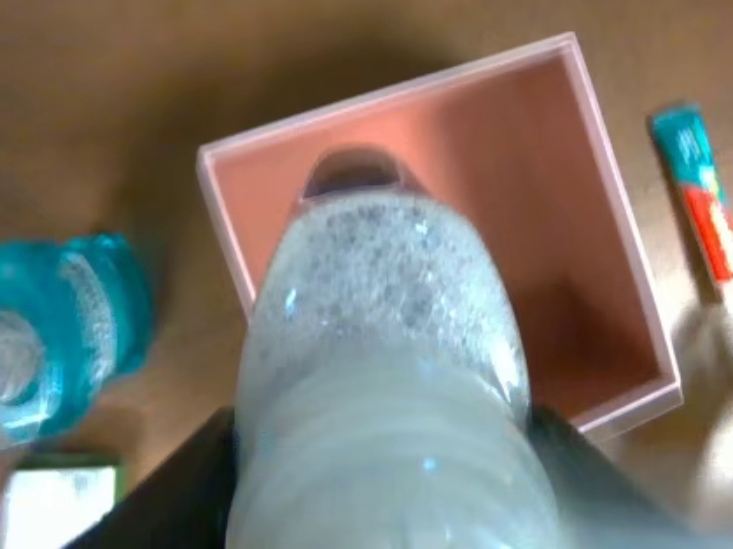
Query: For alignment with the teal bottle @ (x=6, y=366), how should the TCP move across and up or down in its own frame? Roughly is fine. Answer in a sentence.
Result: The in-plane displacement from the gripper axis to the teal bottle @ (x=6, y=366) amounts to 13 centimeters to the left and 5 centimeters down.
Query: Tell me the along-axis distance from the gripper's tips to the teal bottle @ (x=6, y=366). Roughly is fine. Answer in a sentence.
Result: For the fingertips to be even with the teal bottle @ (x=6, y=366), the arm must advance 8 centimeters.
